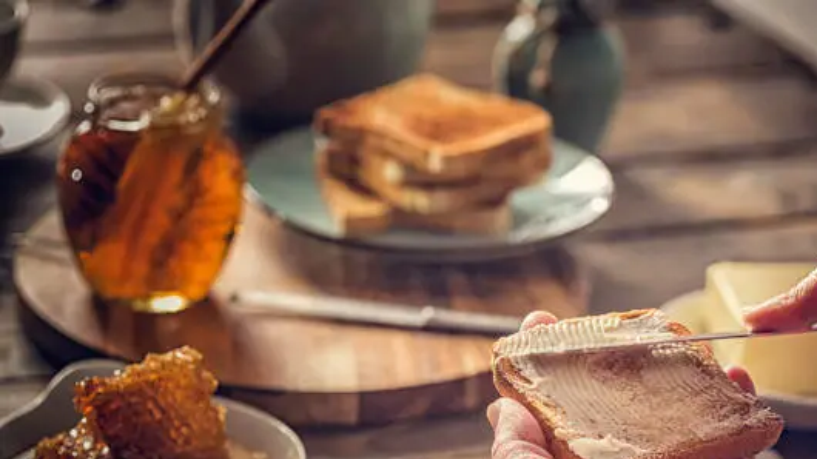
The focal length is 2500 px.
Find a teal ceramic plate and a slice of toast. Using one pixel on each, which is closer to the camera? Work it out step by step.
Teal ceramic plate: at (531, 205), depth ≈ 127.5 cm
Slice of toast: at (631, 396), depth ≈ 93.1 cm
Depths: 93.1 < 127.5
Closer to the camera: slice of toast
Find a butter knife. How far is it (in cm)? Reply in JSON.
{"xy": [675, 341], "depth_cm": 94.7}
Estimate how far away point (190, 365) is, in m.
0.97
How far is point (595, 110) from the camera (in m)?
1.35
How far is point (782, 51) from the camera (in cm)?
158.0
